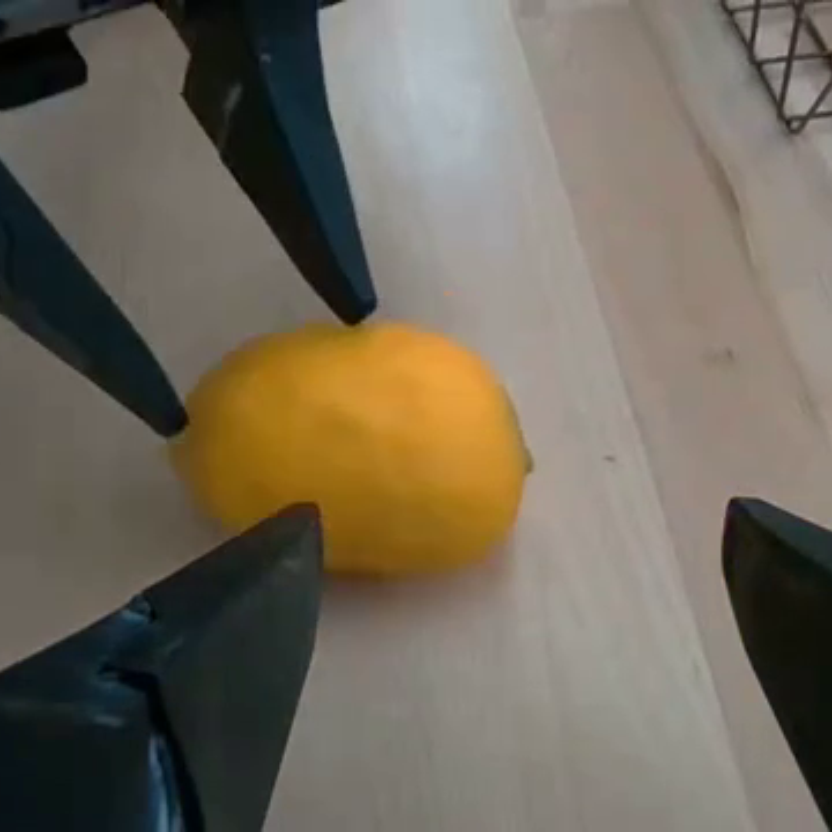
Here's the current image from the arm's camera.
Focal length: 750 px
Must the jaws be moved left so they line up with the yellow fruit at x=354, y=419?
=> Yes
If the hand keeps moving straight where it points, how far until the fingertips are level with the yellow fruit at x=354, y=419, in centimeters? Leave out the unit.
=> 4.5
